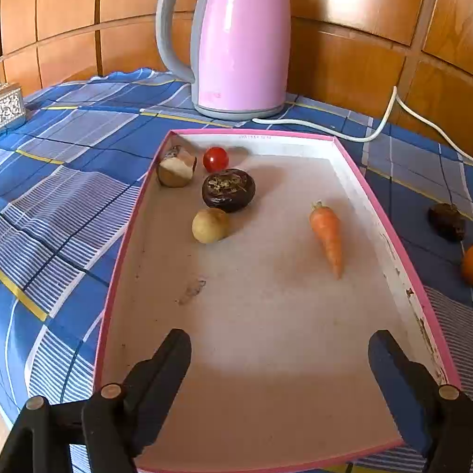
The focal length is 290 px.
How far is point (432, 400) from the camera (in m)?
0.066
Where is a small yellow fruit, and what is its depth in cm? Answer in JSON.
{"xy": [210, 225], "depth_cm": 19.1}
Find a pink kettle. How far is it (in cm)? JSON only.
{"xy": [239, 40], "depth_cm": 28.7}
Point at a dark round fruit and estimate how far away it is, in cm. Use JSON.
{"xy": [229, 190], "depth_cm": 21.9}
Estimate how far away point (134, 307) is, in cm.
16.1
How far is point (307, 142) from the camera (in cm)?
29.7
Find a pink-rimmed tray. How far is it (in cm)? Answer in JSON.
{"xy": [393, 237], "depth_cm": 19.9}
